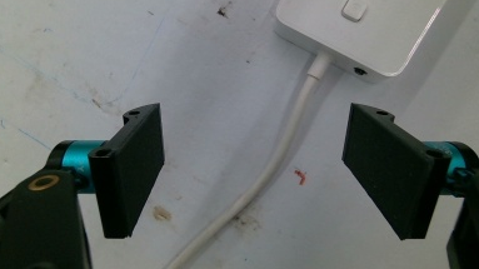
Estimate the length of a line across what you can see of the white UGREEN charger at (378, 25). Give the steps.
Real span ≈ 12.4 cm
Opposite edges: (278, 25), (459, 25)
Span in the image = 459 - 278 = 181 px
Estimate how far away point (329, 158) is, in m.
0.196
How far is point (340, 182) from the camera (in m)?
0.195
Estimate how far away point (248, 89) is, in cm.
20.5
